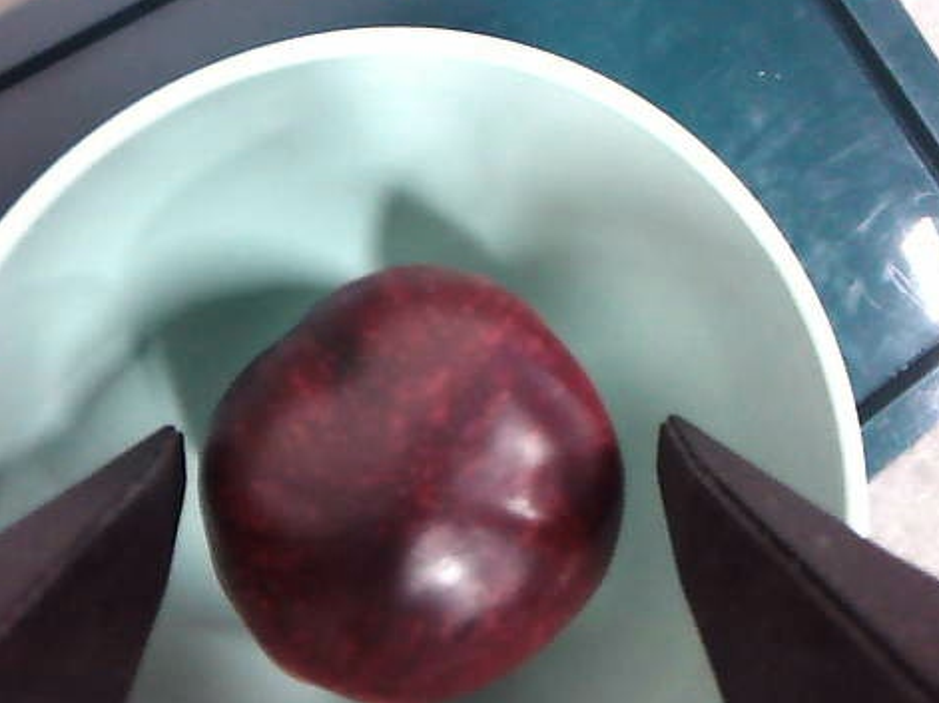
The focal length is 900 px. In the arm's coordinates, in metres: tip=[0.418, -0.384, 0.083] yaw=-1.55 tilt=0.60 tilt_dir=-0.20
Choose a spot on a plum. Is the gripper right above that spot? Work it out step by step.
Plum: pixel (411, 480)
Spot straight below the gripper: (433, 447)
Gap right in the image ≈ -0.004 m
Gap up in the image ≈ -0.003 m
Image right, in the arm's axes = (cos(yaw), sin(yaw)) = (cos(-1.55), sin(-1.55)) = (0.021, -1.000)
Image up, in the arm's axes = (-sin(yaw), cos(yaw)) = (1.000, 0.021)
Move = gap right · image right + gap up · image up = -0.004 · (0.021, -1.000) + (-0.003) · (1.000, 0.021) = (-0.003, 0.004) m
New position = tip + move = (0.418, -0.384) + (-0.003, 0.004) = (0.415, -0.380) m
Length of the move = √((-0.003)² + 0.004²) = 0.005 m
Lined up (within 0.02 m)? 0.005 < 0.02, so yes
